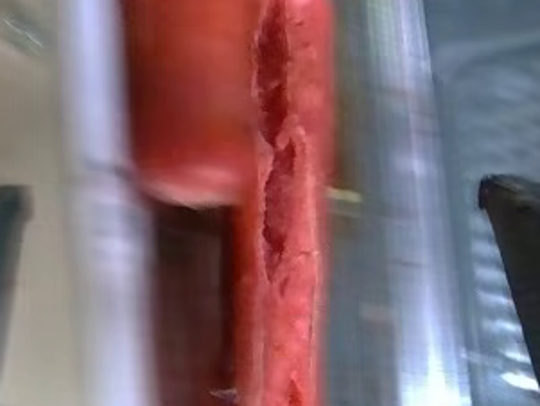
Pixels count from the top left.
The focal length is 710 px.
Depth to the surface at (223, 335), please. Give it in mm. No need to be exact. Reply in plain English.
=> The distance between the lens and the surface at (223, 335) is 107mm.
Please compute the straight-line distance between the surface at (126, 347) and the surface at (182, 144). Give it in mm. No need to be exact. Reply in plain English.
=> In the real scene, the surface at (126, 347) and the surface at (182, 144) are separated by 30mm, point to point.
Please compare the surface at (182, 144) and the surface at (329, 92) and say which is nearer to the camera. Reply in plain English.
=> Between the surface at (329, 92) and the surface at (182, 144), the nearer to the camera turns out to be the surface at (182, 144).
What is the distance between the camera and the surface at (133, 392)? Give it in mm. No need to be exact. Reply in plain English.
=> The picture puts the surface at (133, 392) at a depth of 101mm.
